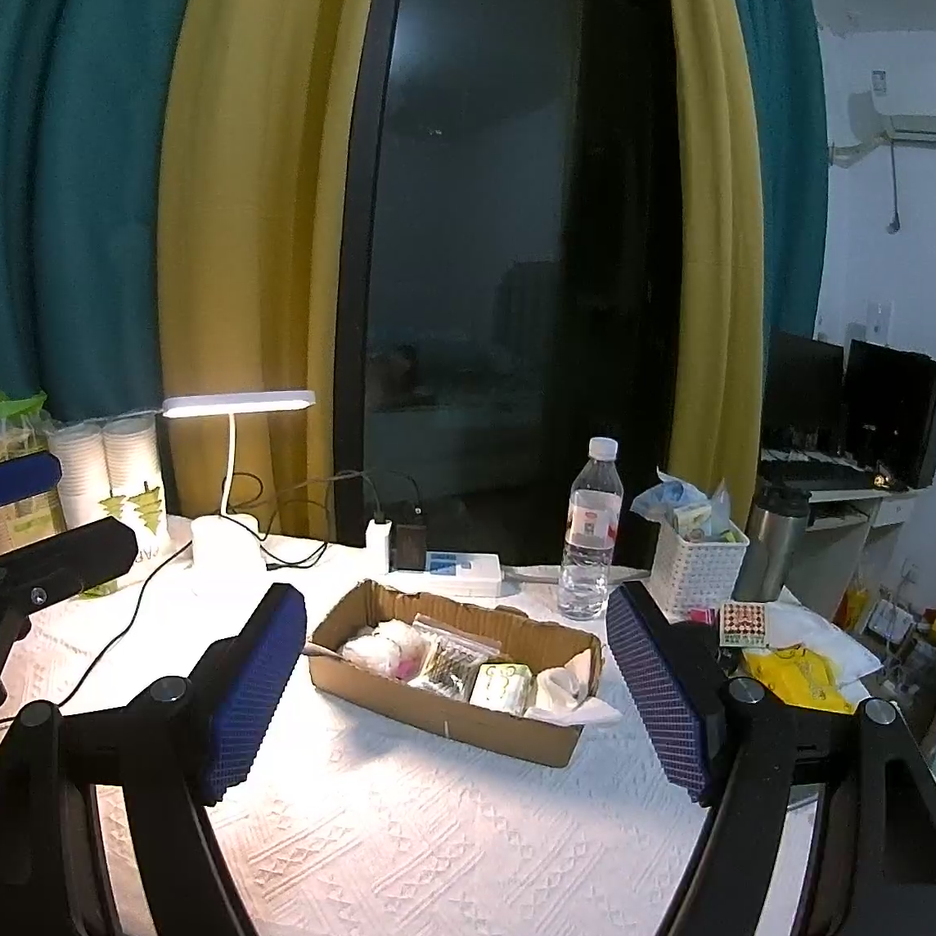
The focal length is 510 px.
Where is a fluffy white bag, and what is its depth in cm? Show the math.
Pixel: (381, 645)
Edges: (359, 635), (423, 662)
Size in pixels = √((423 − 359)² + (662 − 635)²) = 69 px
Physical size ≈ 6.3 cm
Depth = focal length × physical size / size in pixels = 510 × 6.3 / 69 = 46.6 cm
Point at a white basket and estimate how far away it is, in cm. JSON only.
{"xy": [696, 564], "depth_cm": 55.8}
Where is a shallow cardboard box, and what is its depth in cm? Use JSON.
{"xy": [447, 707], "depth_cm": 38.2}
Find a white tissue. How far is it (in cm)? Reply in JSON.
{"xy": [565, 686], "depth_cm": 37.8}
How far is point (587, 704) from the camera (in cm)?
36.1
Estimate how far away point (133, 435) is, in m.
0.518
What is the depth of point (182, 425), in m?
0.719
